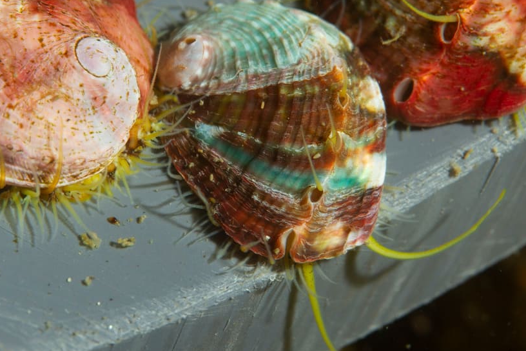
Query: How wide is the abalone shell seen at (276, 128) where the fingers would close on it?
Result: Approx. 1.9 cm.
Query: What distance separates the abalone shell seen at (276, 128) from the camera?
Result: Approx. 8.1 cm.
